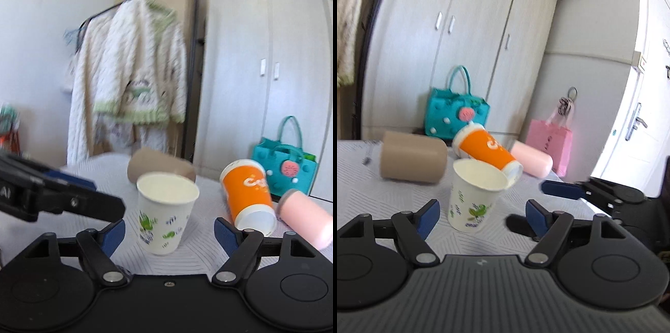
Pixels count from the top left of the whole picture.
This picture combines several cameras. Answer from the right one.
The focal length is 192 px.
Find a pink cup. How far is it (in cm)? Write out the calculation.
Pixel: (532, 159)
Endpoints: (525, 172), (535, 148)
Apparent span = √((535 − 525)² + (172 − 148)²) = 26 px
Physical span ≈ 6.0 cm
Distance from the camera = focal length × physical span / apparent span = 192 × 6.0 / 26 = 44.3 cm
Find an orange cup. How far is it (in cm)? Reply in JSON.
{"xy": [487, 151], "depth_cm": 35.9}
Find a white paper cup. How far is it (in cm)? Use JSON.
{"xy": [476, 197], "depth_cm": 21.0}
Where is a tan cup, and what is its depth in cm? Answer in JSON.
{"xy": [413, 160], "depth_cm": 27.3}
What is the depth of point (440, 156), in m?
0.292
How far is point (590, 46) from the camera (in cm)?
80.8
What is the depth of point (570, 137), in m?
0.909
